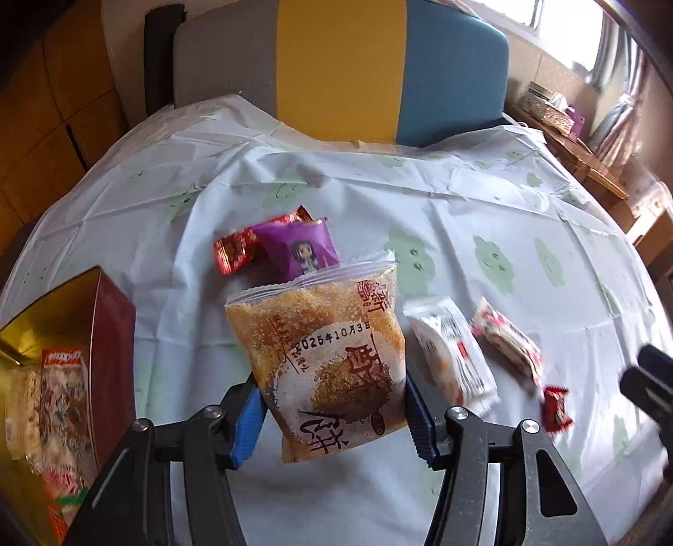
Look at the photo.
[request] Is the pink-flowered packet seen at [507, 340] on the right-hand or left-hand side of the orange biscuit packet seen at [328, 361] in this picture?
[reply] right
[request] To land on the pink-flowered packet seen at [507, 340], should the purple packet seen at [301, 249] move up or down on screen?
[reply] down
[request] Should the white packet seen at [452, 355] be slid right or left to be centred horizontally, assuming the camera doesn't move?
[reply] left
